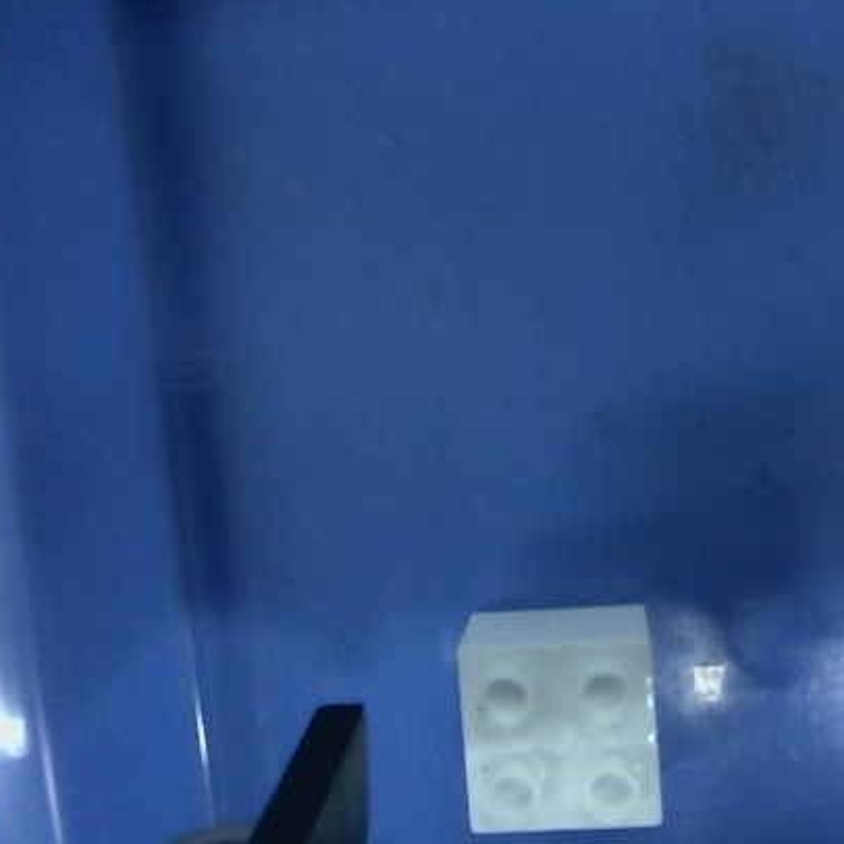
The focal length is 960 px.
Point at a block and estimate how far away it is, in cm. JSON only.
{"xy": [556, 680], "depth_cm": 15.6}
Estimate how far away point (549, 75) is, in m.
0.170
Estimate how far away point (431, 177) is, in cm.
17.2
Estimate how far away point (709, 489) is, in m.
0.173
